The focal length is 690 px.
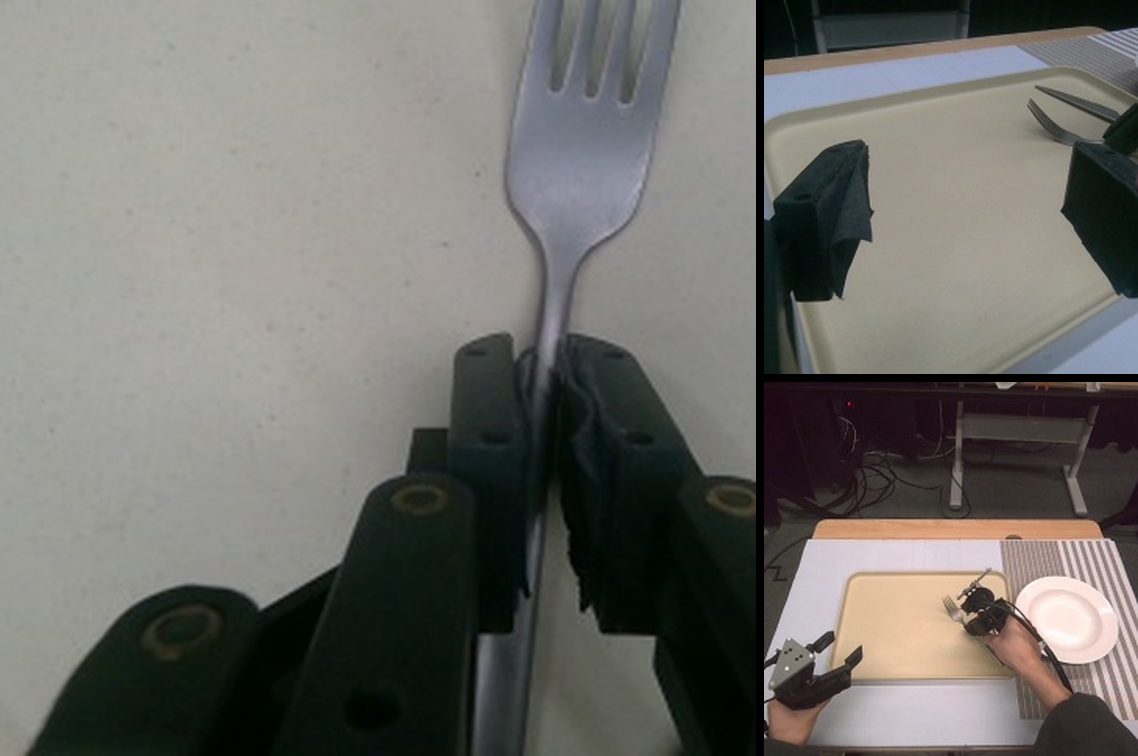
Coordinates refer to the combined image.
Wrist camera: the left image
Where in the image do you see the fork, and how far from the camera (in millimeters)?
(575, 142), 111 millimeters

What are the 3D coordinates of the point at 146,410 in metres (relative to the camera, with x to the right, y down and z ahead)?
(-0.038, 0.006, 0.121)

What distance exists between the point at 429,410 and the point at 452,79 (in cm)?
5.6

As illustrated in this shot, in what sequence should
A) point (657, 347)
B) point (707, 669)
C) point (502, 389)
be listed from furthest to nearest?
point (657, 347), point (502, 389), point (707, 669)

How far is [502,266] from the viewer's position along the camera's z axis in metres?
0.112

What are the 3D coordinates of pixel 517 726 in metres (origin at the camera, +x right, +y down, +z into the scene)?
(0.021, 0.051, 0.098)

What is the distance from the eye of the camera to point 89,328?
12.4 centimetres

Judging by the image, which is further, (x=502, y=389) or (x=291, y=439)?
(x=291, y=439)

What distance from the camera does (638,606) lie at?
76 mm

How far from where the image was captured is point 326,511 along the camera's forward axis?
0.114 meters

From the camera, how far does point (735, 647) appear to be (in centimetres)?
5.4

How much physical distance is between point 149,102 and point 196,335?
42 millimetres

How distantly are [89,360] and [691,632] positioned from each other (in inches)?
4.03

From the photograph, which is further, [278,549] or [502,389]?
[278,549]

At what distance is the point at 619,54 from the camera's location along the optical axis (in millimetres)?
110

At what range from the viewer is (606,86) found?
111mm

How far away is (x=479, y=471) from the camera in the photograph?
0.248ft

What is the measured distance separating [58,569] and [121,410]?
2.8 cm
